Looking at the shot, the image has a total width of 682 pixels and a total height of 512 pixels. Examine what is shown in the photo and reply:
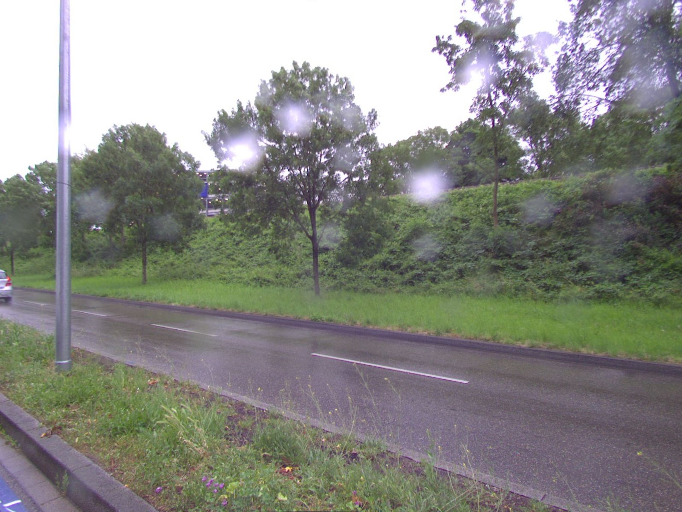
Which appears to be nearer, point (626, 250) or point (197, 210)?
point (626, 250)

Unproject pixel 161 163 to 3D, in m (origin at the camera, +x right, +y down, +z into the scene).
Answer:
(-10.60, -5.29, 24.49)

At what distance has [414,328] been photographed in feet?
35.1

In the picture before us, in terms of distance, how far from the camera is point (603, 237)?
17043mm

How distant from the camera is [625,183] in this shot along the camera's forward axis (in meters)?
19.0

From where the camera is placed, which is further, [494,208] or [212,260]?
[212,260]

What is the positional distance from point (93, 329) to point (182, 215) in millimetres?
15170

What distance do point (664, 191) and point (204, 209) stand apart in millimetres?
23586

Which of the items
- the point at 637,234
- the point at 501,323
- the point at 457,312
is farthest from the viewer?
the point at 637,234

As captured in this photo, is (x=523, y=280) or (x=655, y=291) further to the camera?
(x=523, y=280)

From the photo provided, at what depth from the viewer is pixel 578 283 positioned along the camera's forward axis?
15.4 metres

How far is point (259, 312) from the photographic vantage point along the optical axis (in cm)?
1392

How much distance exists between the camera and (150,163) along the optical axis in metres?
26.2

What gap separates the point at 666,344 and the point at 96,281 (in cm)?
3296

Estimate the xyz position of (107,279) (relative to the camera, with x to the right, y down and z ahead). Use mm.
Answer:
(-19016, 1883, 33468)

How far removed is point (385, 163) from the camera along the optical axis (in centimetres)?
1611

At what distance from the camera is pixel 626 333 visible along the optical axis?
963 cm

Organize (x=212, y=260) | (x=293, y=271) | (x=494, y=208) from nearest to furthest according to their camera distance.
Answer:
(x=494, y=208), (x=293, y=271), (x=212, y=260)

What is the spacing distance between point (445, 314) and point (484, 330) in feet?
6.90

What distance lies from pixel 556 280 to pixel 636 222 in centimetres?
533

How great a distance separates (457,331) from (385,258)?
38.1 ft

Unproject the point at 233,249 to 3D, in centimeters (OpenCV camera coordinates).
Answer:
(-820, -50, 3182)

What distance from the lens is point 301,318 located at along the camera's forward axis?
1264cm
